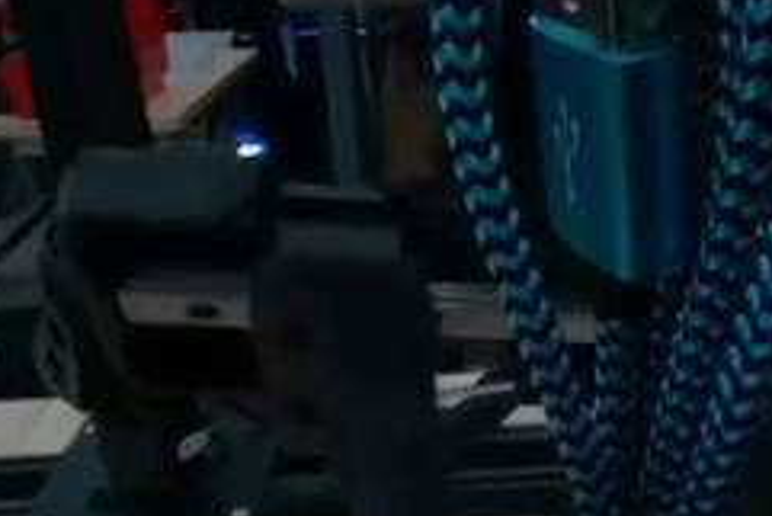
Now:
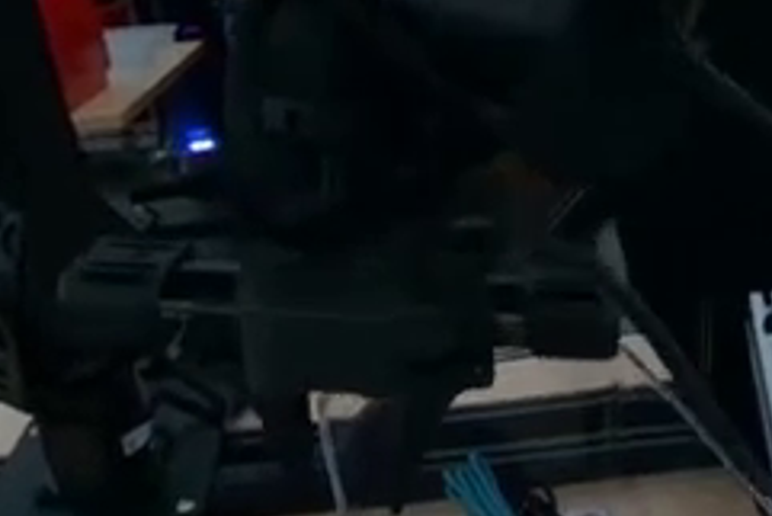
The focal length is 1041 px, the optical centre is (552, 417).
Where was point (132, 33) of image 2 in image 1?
[190, 38]
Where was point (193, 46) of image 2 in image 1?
[249, 53]
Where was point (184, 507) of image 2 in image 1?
[237, 515]
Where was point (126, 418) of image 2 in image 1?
[186, 422]
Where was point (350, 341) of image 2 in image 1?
moved
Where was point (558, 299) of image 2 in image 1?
moved
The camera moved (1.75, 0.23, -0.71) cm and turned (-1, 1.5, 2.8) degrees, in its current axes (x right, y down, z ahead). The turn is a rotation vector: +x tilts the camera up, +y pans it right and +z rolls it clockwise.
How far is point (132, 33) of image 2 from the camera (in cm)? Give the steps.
Same point in image 1: (190, 38)
Lens distortion: small
With the camera's turn undone = (190, 38) rotated by (1, -1.5, -2.8) degrees = (138, 33)
Disparity in x = 138 − 132 = 6 px, too small to triangulate
Depth by eye ≈ 234.5 cm
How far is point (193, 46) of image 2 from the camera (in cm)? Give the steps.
Same point in image 1: (249, 53)
Lens distortion: small
With the camera's turn undone = (249, 53) rotated by (1, -1.5, -2.8) degrees = (199, 46)
Disparity in x = 199 − 193 = 6 px, too small to triangulate
Depth by eye ≈ 229.2 cm
